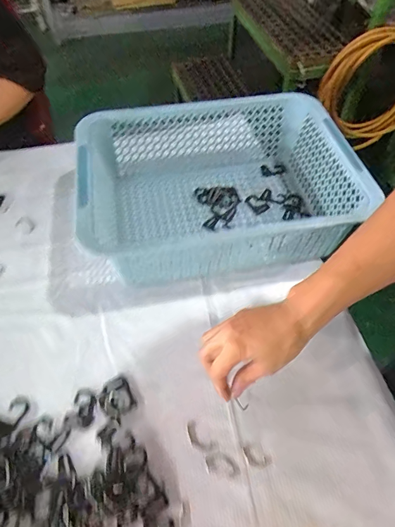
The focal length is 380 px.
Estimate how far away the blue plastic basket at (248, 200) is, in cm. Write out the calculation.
Edges: (75, 223), (383, 194)
True span: about 47.8 cm
Apparent span = sqrt((383 - 75)^2 + (223 - 194)^2) = 309 px
Depth = focal length * true span / apparent span = 380 * 47.8 / 309 = 58.8 cm
